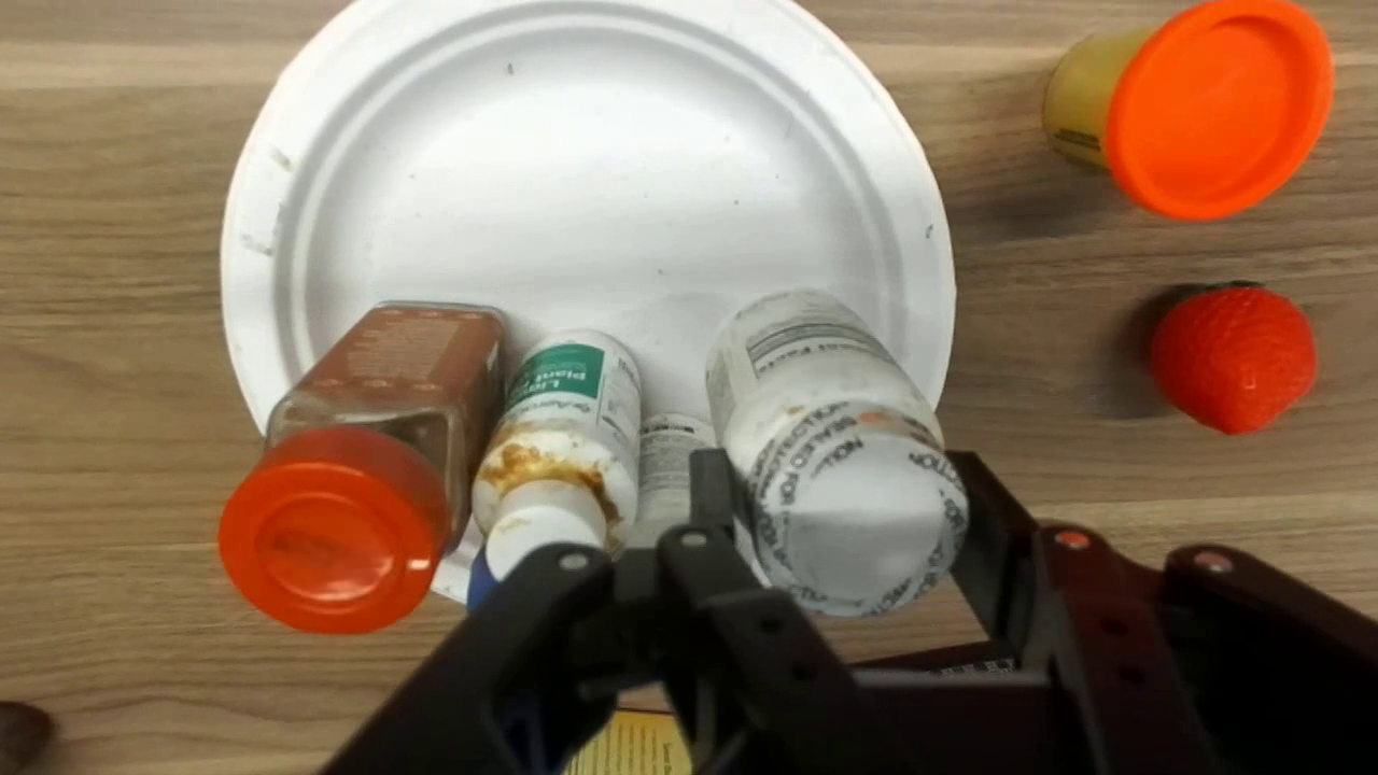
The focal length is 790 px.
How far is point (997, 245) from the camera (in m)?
0.256
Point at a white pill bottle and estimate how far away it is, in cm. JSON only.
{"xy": [825, 440], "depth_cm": 14.0}
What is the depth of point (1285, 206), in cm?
25.6
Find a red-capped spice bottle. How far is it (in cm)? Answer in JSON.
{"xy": [360, 475], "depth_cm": 15.8}
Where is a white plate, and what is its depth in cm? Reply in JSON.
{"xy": [581, 205], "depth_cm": 24.1}
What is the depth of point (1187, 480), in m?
0.297
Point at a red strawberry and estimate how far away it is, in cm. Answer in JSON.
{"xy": [1236, 360], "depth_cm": 23.4}
